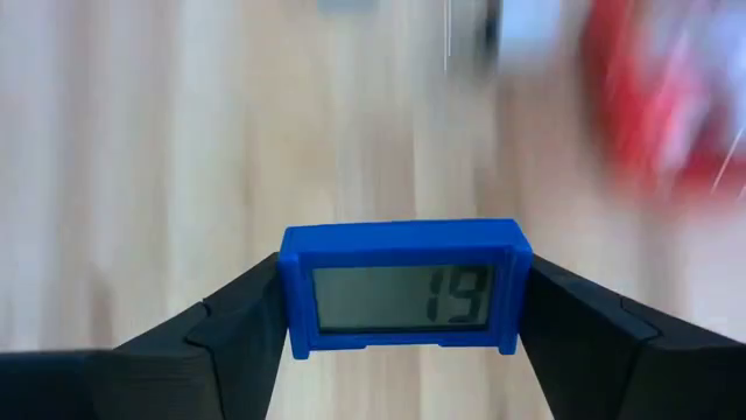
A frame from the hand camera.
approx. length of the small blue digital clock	5.8 centimeters.
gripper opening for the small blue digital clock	3.2 centimeters.
